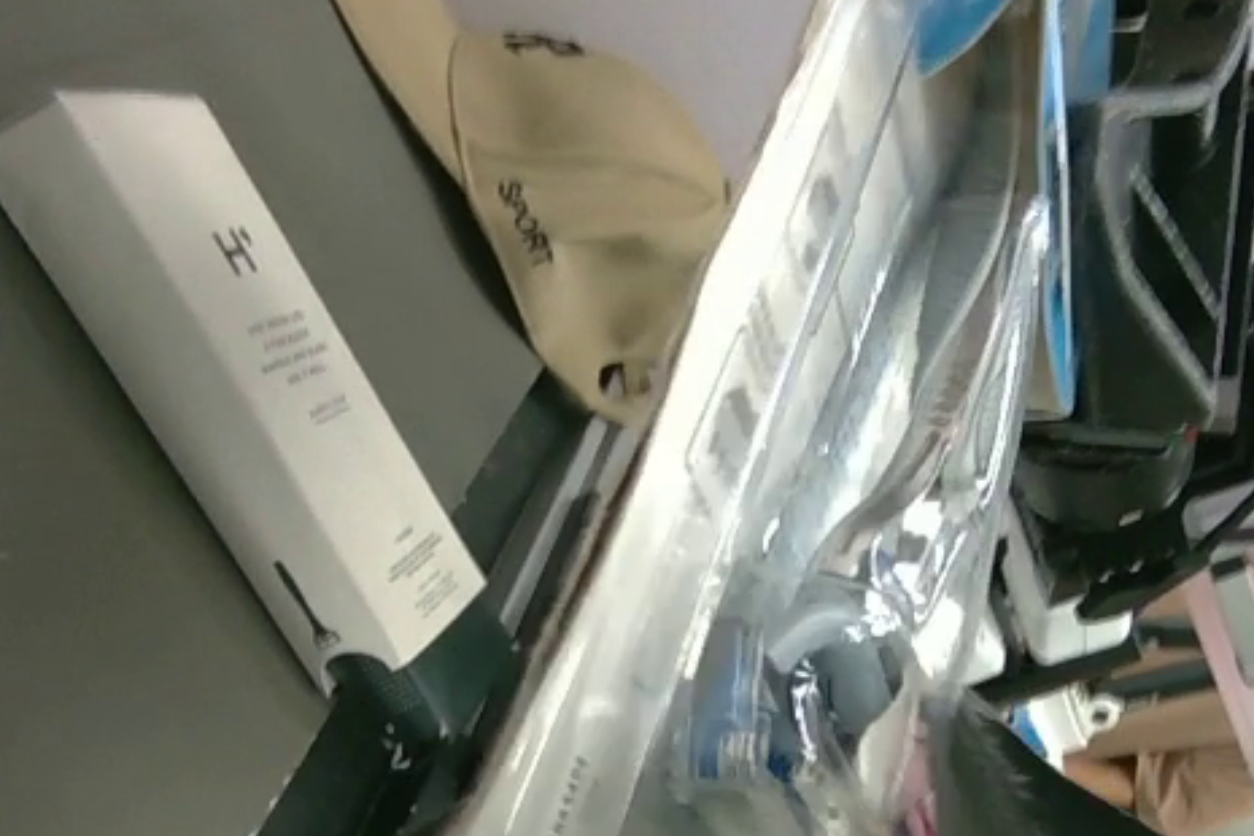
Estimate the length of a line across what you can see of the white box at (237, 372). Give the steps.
True span ≈ 6.3 cm
Edges: (151, 430), (328, 312)
Span in the image = sqrt((328 - 151)^2 + (430 - 312)^2) = 213 px
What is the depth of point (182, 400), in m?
0.28
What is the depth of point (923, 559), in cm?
11.6
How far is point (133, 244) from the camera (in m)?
0.26
